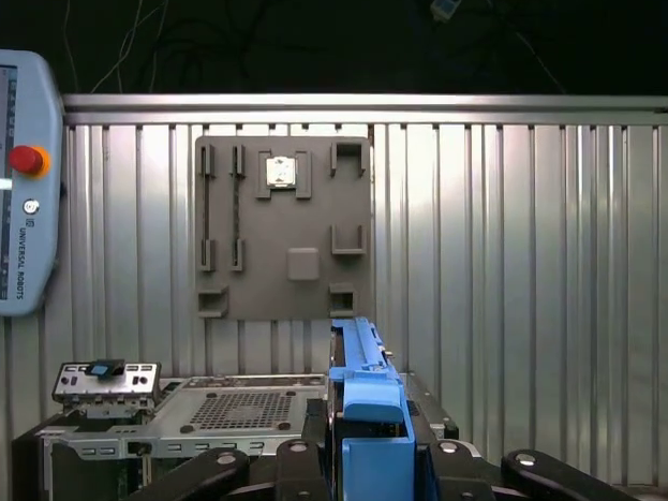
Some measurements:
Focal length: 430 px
### How far is the grey teach pendant at column 19, row 207 from me, looking through this camera? (Unit: m) A rough figure will do.
0.47 m

### How far is the spot at pixel column 576, row 200 from me, looking through this camera? (Unit: m) A rough figure will do.
0.52 m

### How far is the spot at pixel column 473, row 159 from me, looking through this camera? (Unit: m) A rough figure will do.
0.52 m

### How far is the spot at pixel column 320, row 433 from me, looking through this camera? (Unit: m) A rough figure will do.
0.12 m

### How far is the spot at pixel column 552, row 34 from me, looking through this camera? (Unit: m) A rough figure will do.
1.35 m

